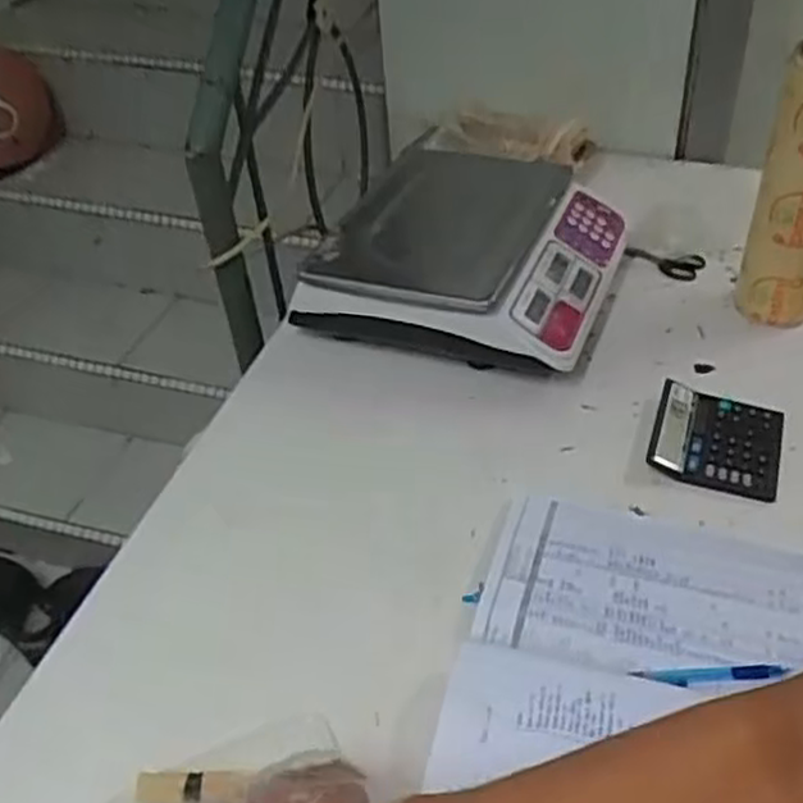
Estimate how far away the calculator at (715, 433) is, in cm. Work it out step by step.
Edges: (653, 424), (780, 456)
Real span ≈ 13.6 cm
Apparent span = √((780 - 653)² + (456 - 424)²) = 131 px
Focal length ≈ 910 px
Depth = focal length × real span / apparent span = 910 × 13.6 / 131 = 94.5 cm
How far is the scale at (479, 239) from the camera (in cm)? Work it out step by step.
Edges: (306, 257), (593, 333)
Real span ≈ 35.3 cm
Apparent span = √((593 - 306)² + (333 - 257)²) = 297 px
Depth = focal length × real span / apparent span = 910 × 35.3 / 297 = 108.2 cm
